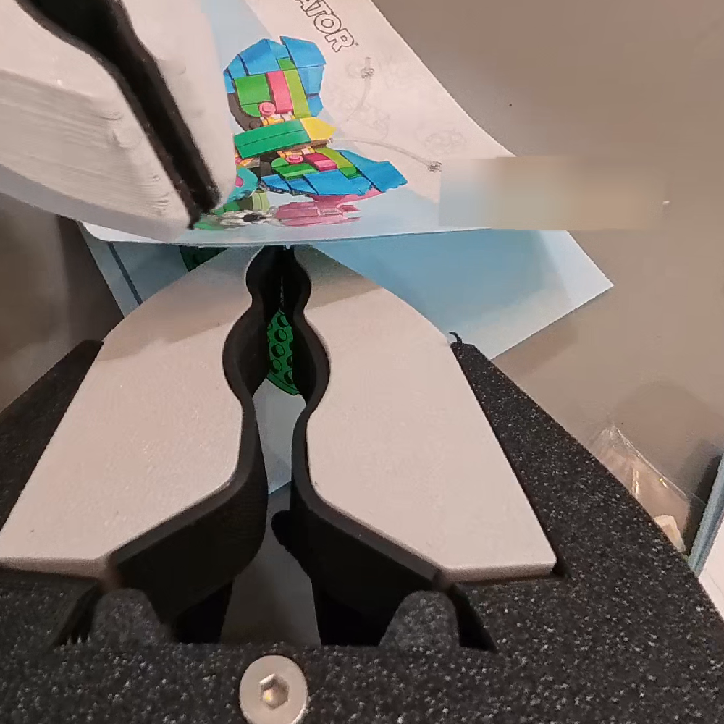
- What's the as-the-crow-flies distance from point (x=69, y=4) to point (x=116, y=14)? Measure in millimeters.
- 11 millimeters
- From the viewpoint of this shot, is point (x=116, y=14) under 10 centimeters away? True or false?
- True
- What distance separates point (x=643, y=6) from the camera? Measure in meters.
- 0.220 meters
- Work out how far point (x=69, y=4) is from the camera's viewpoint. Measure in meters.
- 0.074 meters
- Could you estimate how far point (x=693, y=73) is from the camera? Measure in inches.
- 8.4 inches
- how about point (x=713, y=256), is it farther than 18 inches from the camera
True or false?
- False
